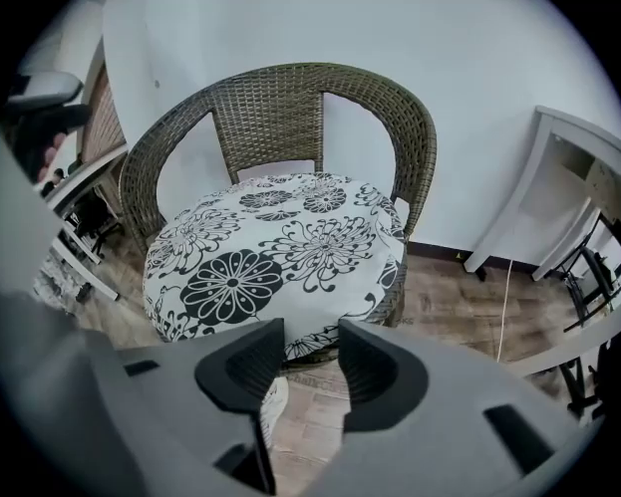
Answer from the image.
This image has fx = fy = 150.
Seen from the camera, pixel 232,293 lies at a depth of 4.6 in.
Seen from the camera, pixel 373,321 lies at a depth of 4.7 in.
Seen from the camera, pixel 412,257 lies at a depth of 25.3 in.
